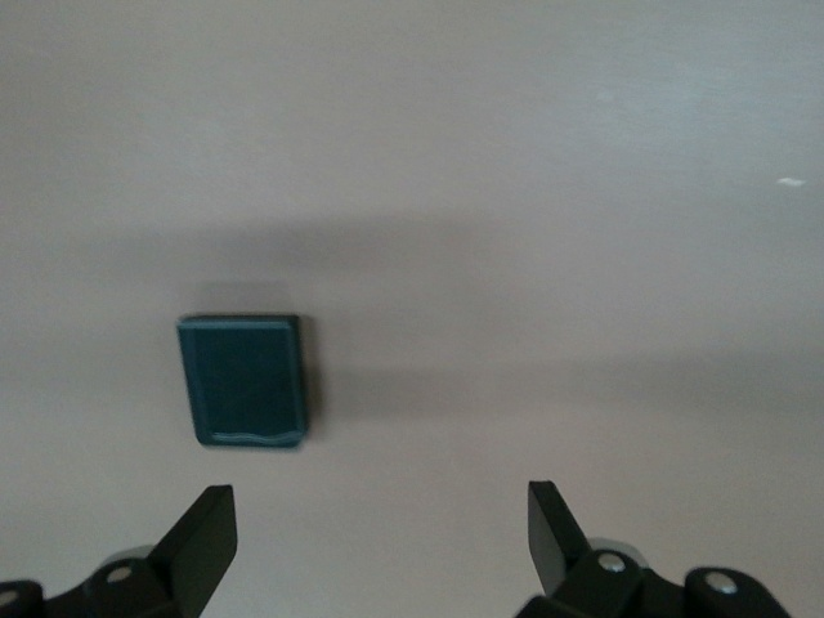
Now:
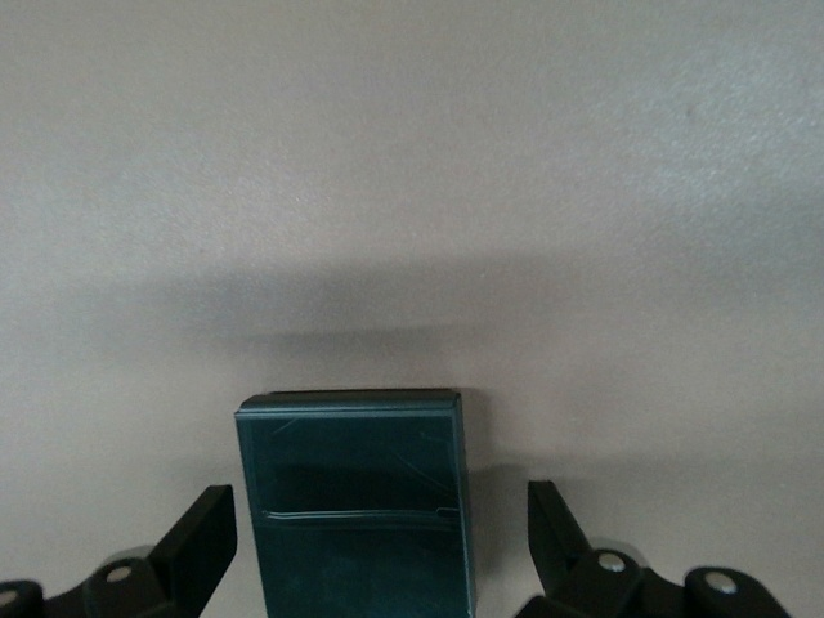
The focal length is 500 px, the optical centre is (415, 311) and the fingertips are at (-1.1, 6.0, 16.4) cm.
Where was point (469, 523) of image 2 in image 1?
[303, 392]
